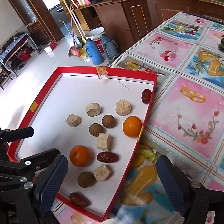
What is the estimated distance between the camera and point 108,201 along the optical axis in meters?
0.174

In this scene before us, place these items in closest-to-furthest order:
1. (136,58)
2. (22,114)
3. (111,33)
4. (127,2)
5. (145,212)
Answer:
(145,212), (136,58), (127,2), (111,33), (22,114)

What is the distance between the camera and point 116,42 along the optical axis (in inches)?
63.85

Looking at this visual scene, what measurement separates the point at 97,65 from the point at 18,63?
2.915m

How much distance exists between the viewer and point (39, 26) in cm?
281.9

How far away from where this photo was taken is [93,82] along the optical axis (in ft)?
1.034

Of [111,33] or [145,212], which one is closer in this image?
[145,212]

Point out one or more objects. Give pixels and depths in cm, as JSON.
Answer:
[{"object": "table", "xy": [209, 104], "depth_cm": 20.9}]

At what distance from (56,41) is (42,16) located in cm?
80.8

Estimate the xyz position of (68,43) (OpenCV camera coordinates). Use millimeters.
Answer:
(-950, -1529, 2735)

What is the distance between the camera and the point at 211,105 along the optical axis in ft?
0.678

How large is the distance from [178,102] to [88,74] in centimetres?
21.3

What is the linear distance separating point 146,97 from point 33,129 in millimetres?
206

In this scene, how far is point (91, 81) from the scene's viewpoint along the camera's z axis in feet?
1.045

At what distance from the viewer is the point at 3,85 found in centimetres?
292.0

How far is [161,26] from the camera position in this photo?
0.397 m

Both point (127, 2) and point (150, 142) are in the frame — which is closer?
point (150, 142)

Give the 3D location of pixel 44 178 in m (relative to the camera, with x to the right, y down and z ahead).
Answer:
(-0.044, 0.044, 0.077)
